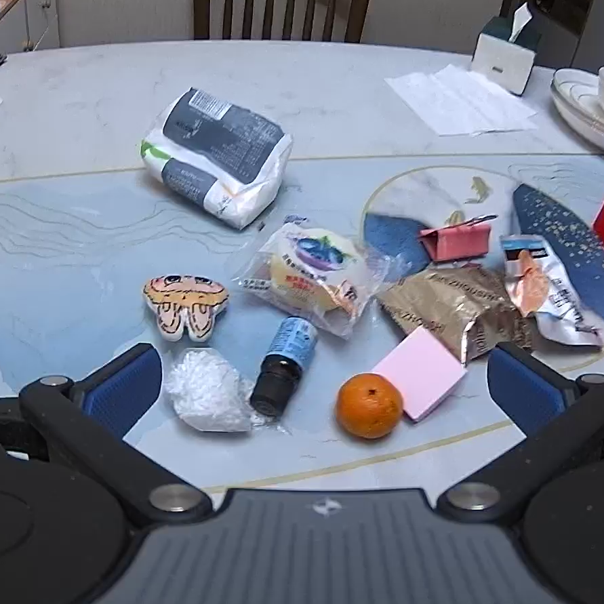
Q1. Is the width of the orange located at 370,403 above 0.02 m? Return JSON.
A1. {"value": true}

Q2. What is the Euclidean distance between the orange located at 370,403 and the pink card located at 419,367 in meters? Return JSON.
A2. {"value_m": 0.045}

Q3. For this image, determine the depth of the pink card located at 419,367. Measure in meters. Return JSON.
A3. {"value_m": 0.288}

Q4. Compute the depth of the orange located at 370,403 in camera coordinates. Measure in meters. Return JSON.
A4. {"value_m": 0.258}

